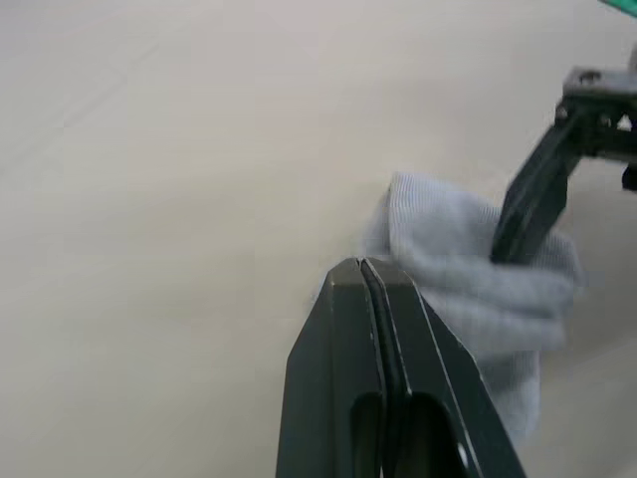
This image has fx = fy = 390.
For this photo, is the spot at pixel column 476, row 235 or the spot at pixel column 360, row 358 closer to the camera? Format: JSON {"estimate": "spot at pixel column 360, row 358"}
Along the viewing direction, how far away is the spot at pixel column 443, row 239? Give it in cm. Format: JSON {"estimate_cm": 12.3}
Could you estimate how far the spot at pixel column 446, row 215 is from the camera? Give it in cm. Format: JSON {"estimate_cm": 12.7}
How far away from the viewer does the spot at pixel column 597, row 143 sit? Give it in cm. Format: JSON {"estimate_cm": 13.7}
